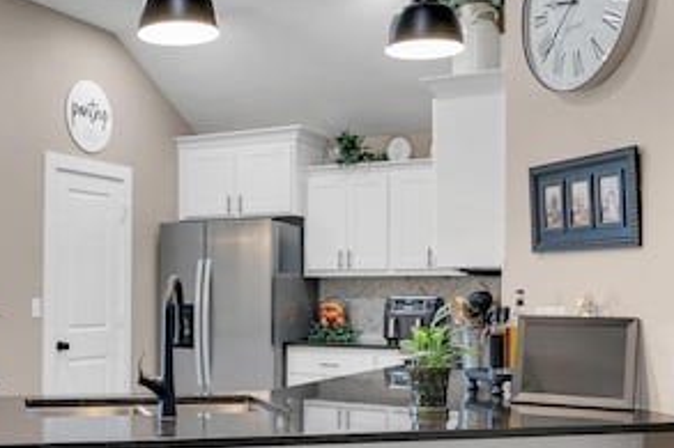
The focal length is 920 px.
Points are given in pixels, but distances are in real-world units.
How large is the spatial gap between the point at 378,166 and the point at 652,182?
3392 millimetres

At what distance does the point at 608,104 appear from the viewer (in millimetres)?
3038

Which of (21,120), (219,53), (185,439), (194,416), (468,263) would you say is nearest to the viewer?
(185,439)

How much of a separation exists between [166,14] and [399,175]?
3.62 meters

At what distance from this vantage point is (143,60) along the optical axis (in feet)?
20.4

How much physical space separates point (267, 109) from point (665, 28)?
12.8ft

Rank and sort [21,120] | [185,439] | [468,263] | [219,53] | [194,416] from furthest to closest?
[219,53], [21,120], [468,263], [194,416], [185,439]

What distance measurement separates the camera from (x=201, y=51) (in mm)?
6051

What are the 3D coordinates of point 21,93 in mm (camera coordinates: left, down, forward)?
(1797, -755, 5147)

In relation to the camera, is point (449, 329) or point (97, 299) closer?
point (449, 329)

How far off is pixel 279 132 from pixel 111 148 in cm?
114

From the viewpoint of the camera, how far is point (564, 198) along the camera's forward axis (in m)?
3.17

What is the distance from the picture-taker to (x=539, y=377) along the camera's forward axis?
297cm

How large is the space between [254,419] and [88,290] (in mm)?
3361

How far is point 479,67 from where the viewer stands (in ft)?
12.5

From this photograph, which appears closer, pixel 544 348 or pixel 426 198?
pixel 544 348

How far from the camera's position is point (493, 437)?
98.4 inches

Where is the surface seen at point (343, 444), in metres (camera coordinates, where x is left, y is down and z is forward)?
(-0.02, 0.58, 2.43)

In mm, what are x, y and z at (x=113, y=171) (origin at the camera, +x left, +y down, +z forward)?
(1447, -348, 5902)

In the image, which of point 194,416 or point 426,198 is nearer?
point 194,416

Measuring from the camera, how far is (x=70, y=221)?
5.48m

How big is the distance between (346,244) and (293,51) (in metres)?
1.31

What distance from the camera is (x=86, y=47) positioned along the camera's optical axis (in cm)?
570
